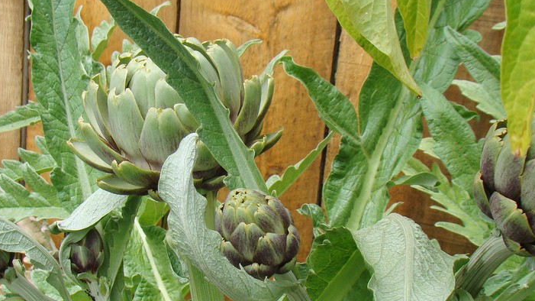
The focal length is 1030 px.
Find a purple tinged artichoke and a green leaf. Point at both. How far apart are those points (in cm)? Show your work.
Purple tinged artichoke: pixel (164, 118), depth ≈ 57.2 cm
Green leaf: pixel (202, 236), depth ≈ 52.5 cm
Offset across the image ≈ 7.0 cm
Depth offset = 57.2 − 52.5 = 4.7 cm
Total distance = √(offset across the image² + depth offset²) = √(7.0² + 4.7²) = 8.4 cm
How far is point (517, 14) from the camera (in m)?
0.401
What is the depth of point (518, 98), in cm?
40.0
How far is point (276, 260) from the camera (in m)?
0.530
